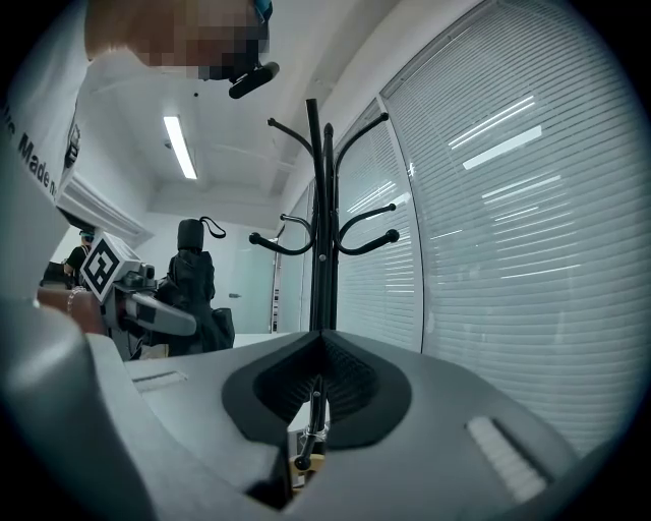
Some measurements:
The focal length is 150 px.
Of the spot at (344, 159) and the spot at (271, 276), the one in front from the camera's view is the spot at (344, 159).
Depth comparison of the spot at (395, 337) and the spot at (342, 304): the farther is the spot at (342, 304).
Relative to the camera, the spot at (388, 298) sits at a depth of 0.61 m.
The straight-line distance between the spot at (388, 298) and the spot at (210, 161) is 3.64 m.
Looking at the spot at (210, 161) and the spot at (388, 294), the camera sits closer to the spot at (388, 294).
The real-world distance between the spot at (388, 294) and the spot at (271, 276) is approximately 3.01 m.
